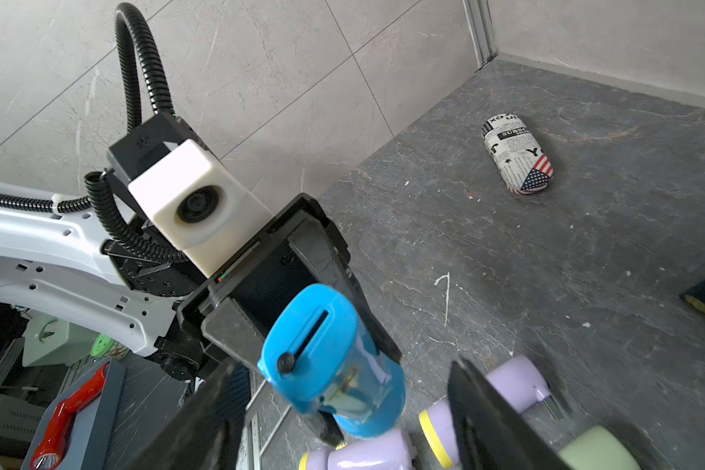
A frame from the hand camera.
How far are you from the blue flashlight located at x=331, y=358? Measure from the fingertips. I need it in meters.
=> ~0.008 m.
